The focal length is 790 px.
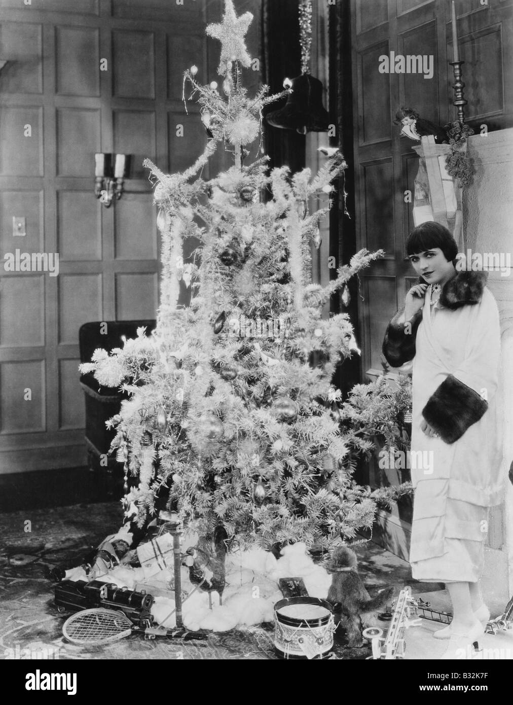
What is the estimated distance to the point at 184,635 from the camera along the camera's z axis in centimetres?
325

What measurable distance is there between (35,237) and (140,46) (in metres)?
1.66

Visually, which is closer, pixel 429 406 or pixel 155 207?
pixel 429 406

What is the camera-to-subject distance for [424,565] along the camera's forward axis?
2918mm

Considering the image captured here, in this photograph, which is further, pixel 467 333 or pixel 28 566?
pixel 28 566

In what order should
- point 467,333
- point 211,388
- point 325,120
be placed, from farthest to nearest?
point 325,120
point 211,388
point 467,333

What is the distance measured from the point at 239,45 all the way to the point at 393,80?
0.89 meters

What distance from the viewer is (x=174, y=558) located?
327cm

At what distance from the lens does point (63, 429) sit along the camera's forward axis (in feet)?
19.8

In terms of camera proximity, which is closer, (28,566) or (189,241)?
(28,566)

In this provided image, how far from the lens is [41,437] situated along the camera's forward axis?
597 centimetres

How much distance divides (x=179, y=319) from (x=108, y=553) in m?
1.20

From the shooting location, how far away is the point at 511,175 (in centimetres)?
308

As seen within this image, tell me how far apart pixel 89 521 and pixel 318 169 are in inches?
101

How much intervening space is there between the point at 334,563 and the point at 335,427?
626 mm

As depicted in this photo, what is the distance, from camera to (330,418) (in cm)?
361

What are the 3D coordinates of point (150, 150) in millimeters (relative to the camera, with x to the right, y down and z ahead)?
(-823, -1562, 6137)

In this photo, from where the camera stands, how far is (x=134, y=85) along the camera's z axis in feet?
19.8

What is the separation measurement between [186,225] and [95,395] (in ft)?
6.69

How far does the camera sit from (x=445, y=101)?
3547 mm

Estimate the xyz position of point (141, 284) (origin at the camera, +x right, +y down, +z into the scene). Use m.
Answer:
(-0.91, -0.54, 6.21)

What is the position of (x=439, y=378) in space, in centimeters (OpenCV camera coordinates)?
(68, 10, 296)

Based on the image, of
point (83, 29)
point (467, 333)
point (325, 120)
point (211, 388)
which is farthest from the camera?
point (83, 29)
